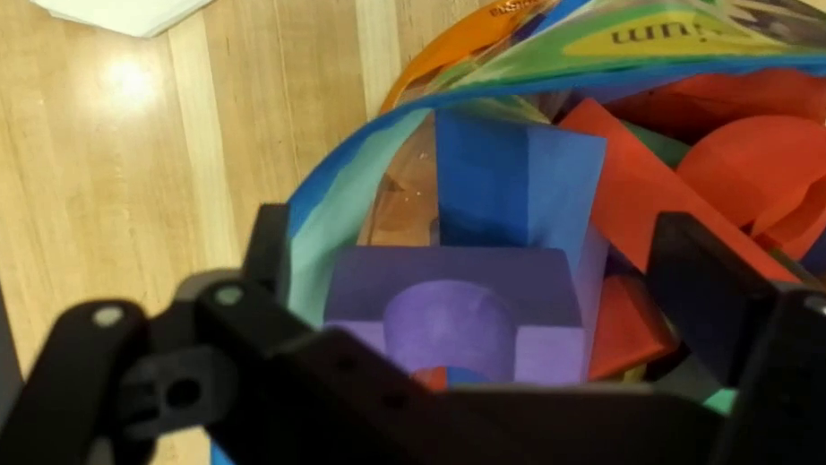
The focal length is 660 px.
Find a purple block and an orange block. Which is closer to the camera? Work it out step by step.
Purple block: at (469, 308), depth ≈ 21.0 cm
Orange block: at (641, 192), depth ≈ 26.5 cm
Depths: 21.0 < 26.5
Answer: purple block
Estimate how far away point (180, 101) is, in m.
0.468
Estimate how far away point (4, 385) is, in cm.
184.3
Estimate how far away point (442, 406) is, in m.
0.082
